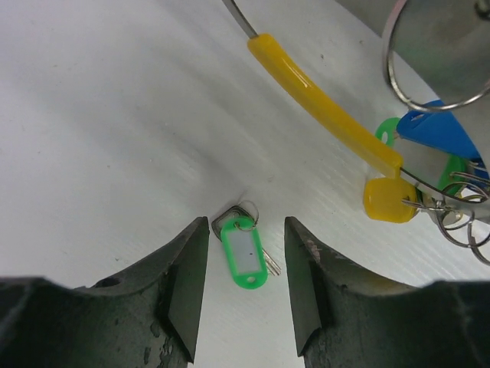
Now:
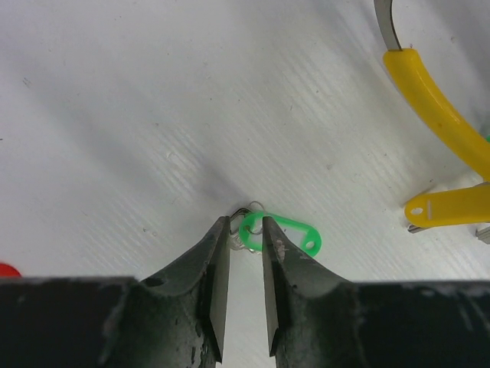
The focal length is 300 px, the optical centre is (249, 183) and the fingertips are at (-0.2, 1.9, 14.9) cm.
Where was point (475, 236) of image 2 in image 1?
[436, 223]
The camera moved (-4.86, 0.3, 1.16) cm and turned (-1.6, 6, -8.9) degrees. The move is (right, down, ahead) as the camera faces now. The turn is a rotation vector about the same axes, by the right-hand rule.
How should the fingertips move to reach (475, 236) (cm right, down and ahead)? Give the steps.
In image 1: (436, 223)
Lens distortion: small
Without the rotation = (436, 223) rotated by (1.6, -6, 8.9) degrees = (387, 237)
Parallax in x = 387 - 475 = -88 px
Pixels from centre = 387 - 249 = 138 px
Depth = (focal length * move right - pixels from centre * move ahead) / parallax = (300 * (-4.86) - 138 * 1.16) / (-88) = (-1458 - 160.08) / (-88) = -1618.08 / (-88) = 18.4 cm
Right of the camera = (x - centre x) * depth / focal length = (475 - 249) * 18.4 / 300 = 13.9 cm
Down from the camera = (y - centre y) * depth / focal length = (236 - 183) * 18.4 / 300 = 3.3 cm
Offset = (right, down, depth) - fingertips = (13.9, 3.3, 18.4) - (-0.2, 1.9, 14.9) = (14.1, 1.4, 3.5) cm
Would the fingertips close on that exact spot? no
